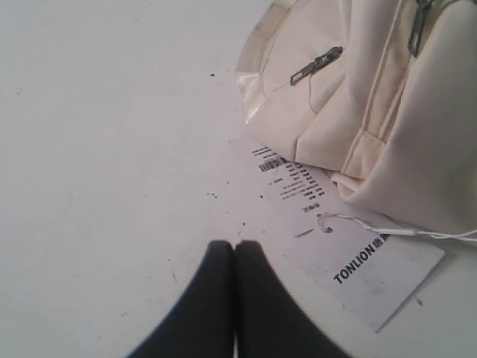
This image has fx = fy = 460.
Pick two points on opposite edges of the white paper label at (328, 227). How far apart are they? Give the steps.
Physical size ≈ 14.1 cm
Edge pixels: (242, 160), (412, 293)
Apparent size = √((412 − 242)² + (293 − 160)²) = 216 px
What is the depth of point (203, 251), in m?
0.273
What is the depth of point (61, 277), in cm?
26.8
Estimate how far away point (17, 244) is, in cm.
29.0
